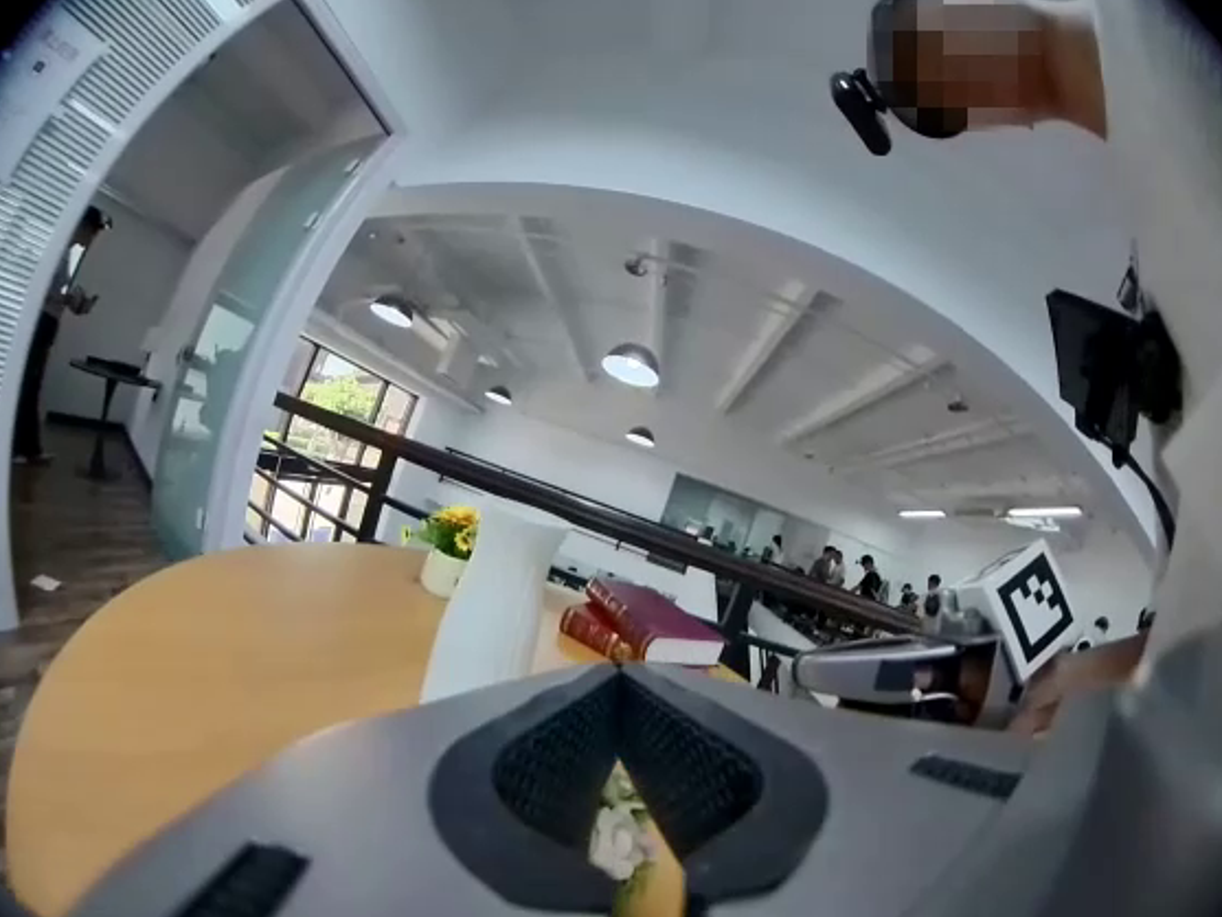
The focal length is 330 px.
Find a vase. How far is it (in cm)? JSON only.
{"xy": [485, 606], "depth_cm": 23.4}
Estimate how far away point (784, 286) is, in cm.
264.9
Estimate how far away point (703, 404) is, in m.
5.78
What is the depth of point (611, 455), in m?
5.95
